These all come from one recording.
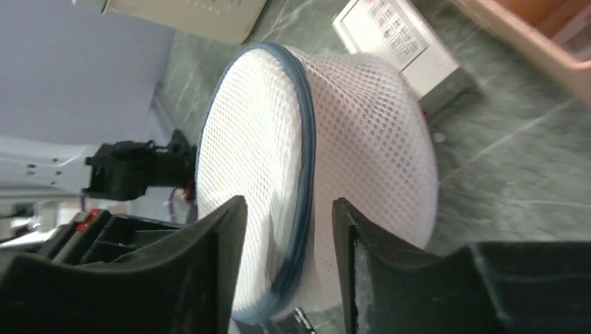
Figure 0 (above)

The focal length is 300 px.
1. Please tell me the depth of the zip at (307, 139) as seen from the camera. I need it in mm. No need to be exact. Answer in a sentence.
The estimated depth of the zip at (307, 139) from the camera is 133mm.
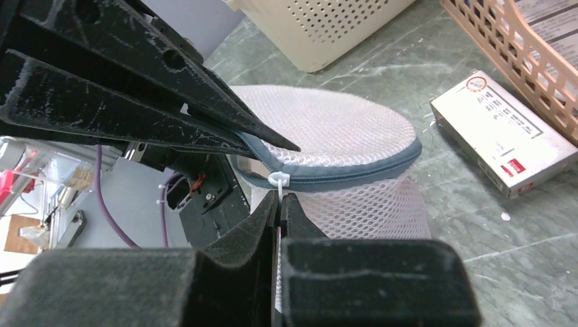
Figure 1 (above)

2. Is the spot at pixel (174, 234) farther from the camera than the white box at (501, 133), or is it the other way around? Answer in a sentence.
Measured from the camera, the farther of the spot at pixel (174, 234) and the white box at (501, 133) is the spot at pixel (174, 234).
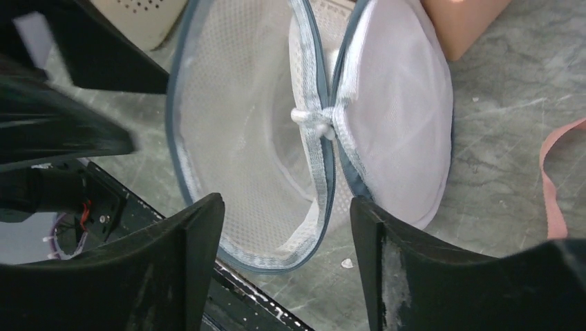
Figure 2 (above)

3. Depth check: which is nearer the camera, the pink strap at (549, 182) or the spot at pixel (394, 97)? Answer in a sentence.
Of the pink strap at (549, 182) and the spot at pixel (394, 97), the shallower in depth is the spot at pixel (394, 97).
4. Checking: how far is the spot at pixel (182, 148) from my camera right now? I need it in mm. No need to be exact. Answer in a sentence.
Seen from the camera, the spot at pixel (182, 148) lies at a depth of 219mm.
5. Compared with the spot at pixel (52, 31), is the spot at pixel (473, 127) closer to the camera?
no
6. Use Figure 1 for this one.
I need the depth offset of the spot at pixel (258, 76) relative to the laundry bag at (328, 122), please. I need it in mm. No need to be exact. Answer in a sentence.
Taking the laundry bag at (328, 122) as the reference, the spot at pixel (258, 76) is farther away by 348mm.
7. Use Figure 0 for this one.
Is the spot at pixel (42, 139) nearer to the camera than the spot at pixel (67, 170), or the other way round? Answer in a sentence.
Measured from the camera, the closer of the spot at pixel (67, 170) and the spot at pixel (42, 139) is the spot at pixel (67, 170).
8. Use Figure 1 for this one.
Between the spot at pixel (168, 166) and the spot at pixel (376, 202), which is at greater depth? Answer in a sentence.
Measured from the camera, the farther of the spot at pixel (168, 166) and the spot at pixel (376, 202) is the spot at pixel (168, 166).
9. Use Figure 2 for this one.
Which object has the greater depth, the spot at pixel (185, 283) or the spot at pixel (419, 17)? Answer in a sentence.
Comparing how far the spot at pixel (185, 283) and the spot at pixel (419, 17) are from the camera, the farther is the spot at pixel (419, 17).
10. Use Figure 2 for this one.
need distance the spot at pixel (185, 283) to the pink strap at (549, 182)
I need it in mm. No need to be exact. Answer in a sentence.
The distance from the spot at pixel (185, 283) to the pink strap at (549, 182) is 237mm.
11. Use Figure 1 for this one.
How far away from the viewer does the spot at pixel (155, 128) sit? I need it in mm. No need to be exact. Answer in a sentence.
The spot at pixel (155, 128) appears at a camera distance of 124mm.
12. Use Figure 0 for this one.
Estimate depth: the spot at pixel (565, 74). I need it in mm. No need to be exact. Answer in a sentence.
The camera sees the spot at pixel (565, 74) at a depth of 127mm.
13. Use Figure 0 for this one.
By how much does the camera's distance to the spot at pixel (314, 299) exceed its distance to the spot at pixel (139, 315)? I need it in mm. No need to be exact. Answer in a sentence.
The spot at pixel (314, 299) is farther from the camera than the spot at pixel (139, 315) by 99mm.
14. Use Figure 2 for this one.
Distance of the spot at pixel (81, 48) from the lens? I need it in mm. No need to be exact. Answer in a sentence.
From where the picture was taken, the spot at pixel (81, 48) is about 207mm away.
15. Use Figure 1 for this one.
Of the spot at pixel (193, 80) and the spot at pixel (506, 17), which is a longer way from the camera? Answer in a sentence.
Of the spot at pixel (193, 80) and the spot at pixel (506, 17), the one with the larger depth is the spot at pixel (506, 17).
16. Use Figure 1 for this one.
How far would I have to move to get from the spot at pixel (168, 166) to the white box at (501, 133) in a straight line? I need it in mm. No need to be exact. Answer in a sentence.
Between the spot at pixel (168, 166) and the white box at (501, 133), the distance is 437mm.
